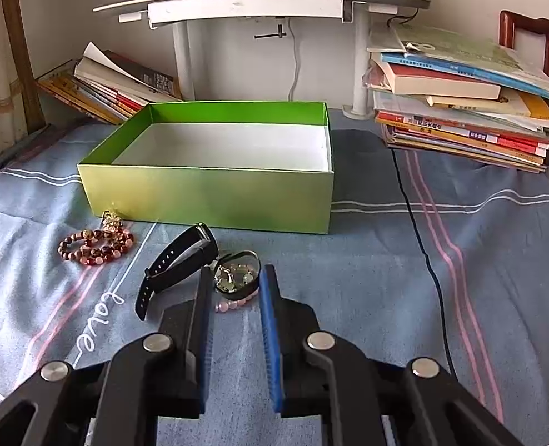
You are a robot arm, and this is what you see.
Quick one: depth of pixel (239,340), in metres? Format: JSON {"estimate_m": 0.254}
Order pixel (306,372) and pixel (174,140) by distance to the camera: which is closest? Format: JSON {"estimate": "pixel (306,372)"}
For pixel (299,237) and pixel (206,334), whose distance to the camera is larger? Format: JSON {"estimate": "pixel (299,237)"}
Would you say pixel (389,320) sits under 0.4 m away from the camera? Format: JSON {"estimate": true}
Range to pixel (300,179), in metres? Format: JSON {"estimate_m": 0.312}
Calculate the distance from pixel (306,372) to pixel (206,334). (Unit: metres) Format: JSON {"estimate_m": 0.027}
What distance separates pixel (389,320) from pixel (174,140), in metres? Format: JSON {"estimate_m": 0.400}
